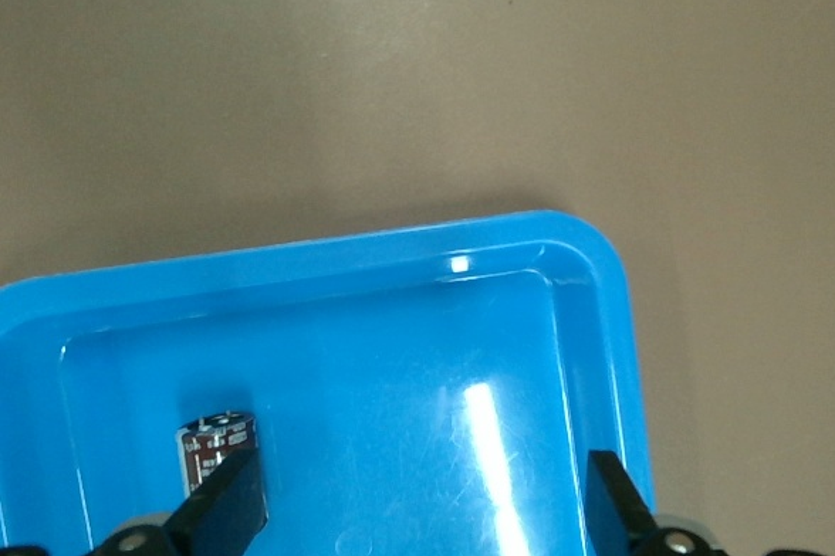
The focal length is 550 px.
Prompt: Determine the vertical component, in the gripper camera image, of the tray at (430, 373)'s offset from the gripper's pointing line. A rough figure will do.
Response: 9 mm up

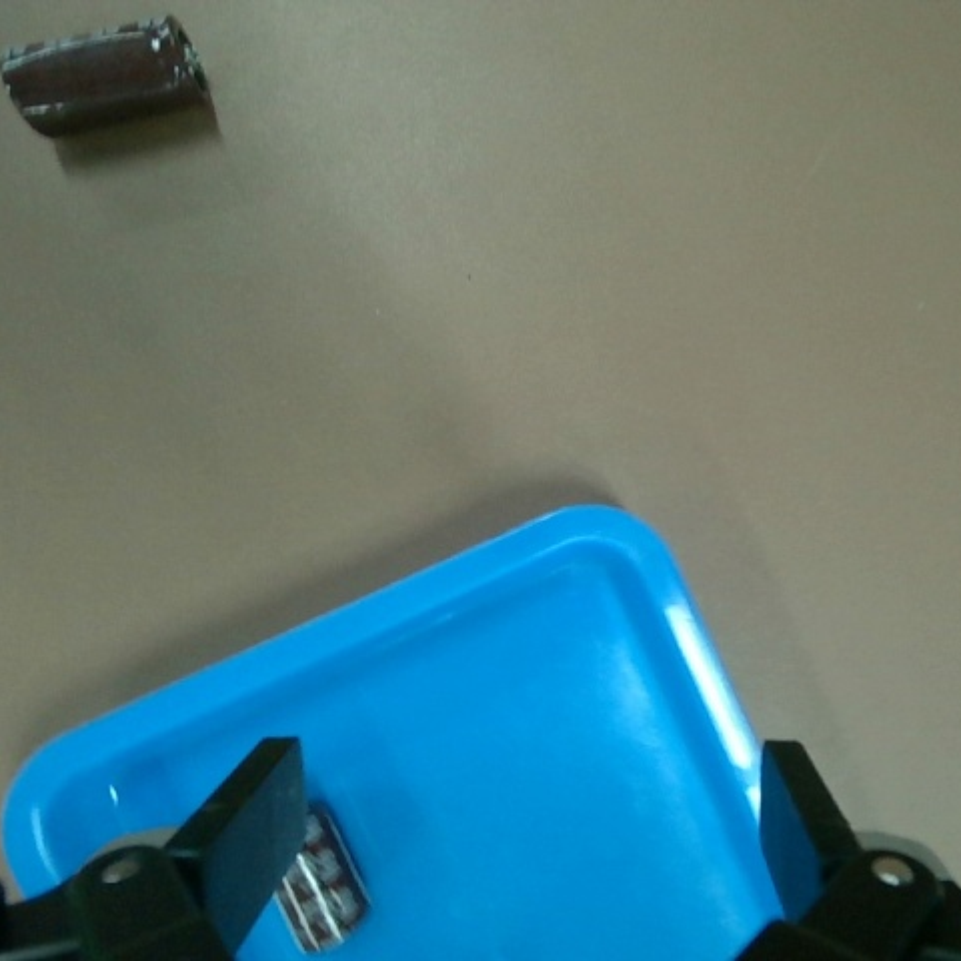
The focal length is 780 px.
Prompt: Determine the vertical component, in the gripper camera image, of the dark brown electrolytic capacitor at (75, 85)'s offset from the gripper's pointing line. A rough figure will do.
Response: 196 mm up

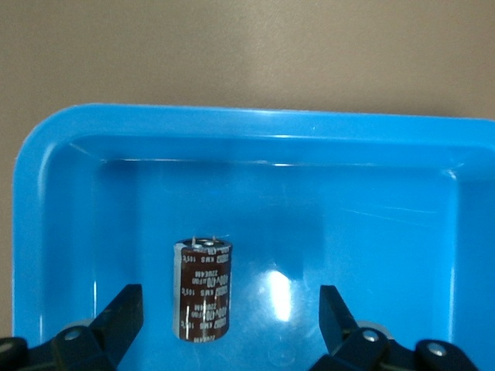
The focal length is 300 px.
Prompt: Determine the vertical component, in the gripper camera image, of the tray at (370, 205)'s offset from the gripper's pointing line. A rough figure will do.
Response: 51 mm up

